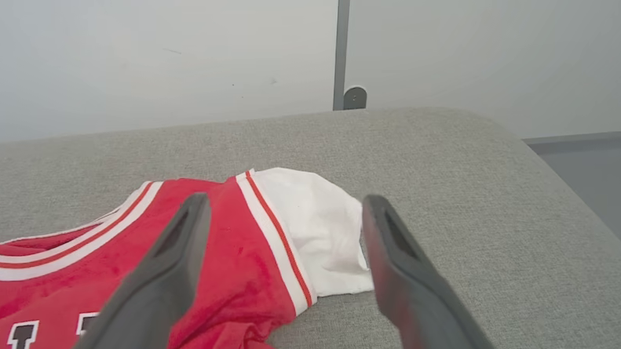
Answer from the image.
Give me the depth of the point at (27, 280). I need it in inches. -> ~9 inches.
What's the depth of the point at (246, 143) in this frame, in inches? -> ~16 inches.
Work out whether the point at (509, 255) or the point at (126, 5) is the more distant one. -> The point at (126, 5).
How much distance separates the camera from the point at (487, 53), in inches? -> ~28 inches.
